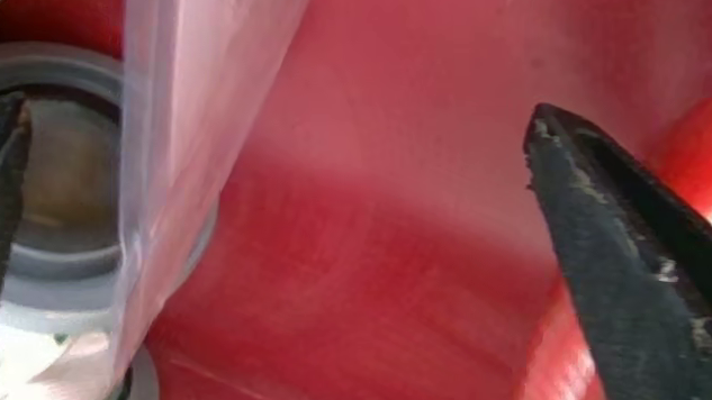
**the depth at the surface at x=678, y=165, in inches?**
Its depth is about 4.9 inches.

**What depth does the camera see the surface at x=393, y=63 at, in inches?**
Somewhere near 8.8 inches.

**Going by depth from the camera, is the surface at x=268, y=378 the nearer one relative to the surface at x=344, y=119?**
No.

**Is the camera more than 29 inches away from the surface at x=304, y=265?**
No.

